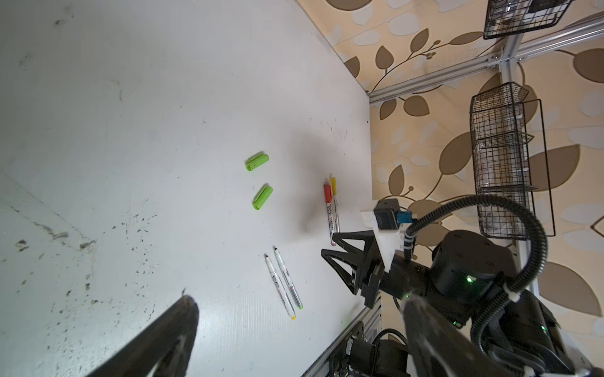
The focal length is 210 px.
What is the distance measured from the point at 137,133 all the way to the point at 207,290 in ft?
0.58

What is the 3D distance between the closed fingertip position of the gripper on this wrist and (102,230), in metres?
0.19

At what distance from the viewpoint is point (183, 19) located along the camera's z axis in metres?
0.25

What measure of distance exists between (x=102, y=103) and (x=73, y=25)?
58mm

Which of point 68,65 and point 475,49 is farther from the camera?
point 475,49

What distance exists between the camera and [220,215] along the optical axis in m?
0.27

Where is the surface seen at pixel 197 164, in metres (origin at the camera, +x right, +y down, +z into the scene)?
(-0.122, -0.026, 0.247)

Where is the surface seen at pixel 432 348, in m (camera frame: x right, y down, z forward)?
(0.048, 0.055, 0.076)

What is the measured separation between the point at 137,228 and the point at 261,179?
0.550ft

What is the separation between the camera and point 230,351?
0.27 meters

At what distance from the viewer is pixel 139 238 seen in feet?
0.65

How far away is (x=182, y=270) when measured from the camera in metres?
0.23

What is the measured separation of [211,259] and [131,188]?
11.3cm

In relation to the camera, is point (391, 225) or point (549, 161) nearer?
point (391, 225)

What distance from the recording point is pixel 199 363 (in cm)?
23.6

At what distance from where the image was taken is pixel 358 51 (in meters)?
0.63

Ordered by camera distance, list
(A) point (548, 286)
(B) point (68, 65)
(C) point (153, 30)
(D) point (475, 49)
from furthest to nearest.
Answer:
(D) point (475, 49)
(A) point (548, 286)
(C) point (153, 30)
(B) point (68, 65)

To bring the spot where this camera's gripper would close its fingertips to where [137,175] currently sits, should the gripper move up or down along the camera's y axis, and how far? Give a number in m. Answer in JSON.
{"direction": "up", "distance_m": 0.061}

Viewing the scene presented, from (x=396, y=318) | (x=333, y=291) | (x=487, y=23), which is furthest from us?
(x=396, y=318)

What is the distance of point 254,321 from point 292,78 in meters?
0.40

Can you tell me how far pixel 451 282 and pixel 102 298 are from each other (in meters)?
0.36

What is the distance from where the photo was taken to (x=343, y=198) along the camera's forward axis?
564 millimetres

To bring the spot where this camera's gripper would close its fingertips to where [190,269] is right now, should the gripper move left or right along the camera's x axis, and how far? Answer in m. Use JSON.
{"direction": "left", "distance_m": 0.123}

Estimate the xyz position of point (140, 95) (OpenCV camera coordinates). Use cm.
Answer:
(-15.8, -8.5, 20.6)

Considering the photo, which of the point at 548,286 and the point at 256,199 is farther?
the point at 548,286

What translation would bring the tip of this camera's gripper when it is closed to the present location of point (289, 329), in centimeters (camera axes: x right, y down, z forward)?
(-2.0, 17.6, 26.5)

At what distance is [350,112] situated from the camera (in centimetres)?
64.7
